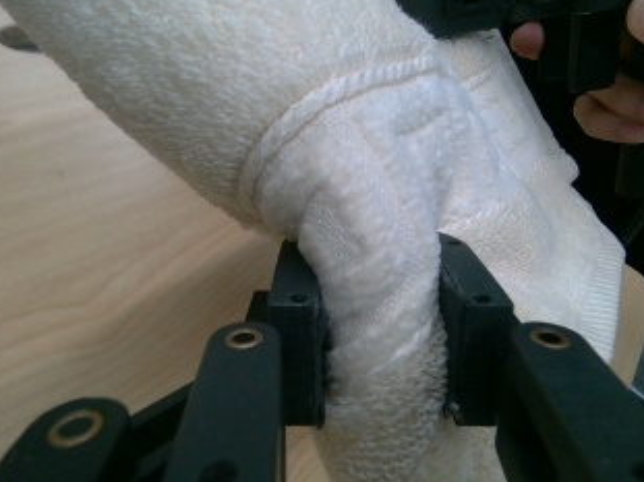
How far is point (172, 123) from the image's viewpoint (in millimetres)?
87

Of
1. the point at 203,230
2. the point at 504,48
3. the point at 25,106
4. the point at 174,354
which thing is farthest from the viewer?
the point at 25,106

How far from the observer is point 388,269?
8.3 centimetres

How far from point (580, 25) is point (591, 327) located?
4.99 inches

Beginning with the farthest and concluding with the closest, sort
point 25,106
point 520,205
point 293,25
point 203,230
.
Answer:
point 25,106
point 203,230
point 520,205
point 293,25

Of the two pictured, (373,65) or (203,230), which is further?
(203,230)

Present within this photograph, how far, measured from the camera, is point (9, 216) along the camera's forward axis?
9.93 inches

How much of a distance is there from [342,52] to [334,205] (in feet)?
0.102

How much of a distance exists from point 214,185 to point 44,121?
0.944ft

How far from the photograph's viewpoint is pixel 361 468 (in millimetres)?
85

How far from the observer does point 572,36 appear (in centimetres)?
19.2

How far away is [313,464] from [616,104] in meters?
0.219

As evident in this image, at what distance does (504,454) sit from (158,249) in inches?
9.07

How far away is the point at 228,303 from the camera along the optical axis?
25.2cm

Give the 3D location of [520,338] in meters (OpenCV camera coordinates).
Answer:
(0.031, 0.015, 0.070)

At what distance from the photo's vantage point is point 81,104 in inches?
13.22

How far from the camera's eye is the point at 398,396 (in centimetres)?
8.2

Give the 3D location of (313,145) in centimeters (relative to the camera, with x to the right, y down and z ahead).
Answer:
(-0.2, -1.8, 8.4)

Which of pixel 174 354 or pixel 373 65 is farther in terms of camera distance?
pixel 174 354

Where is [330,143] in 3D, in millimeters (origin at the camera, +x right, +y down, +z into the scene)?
(2, -18, 84)

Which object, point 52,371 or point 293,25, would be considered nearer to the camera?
point 293,25

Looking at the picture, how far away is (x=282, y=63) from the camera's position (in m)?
0.085
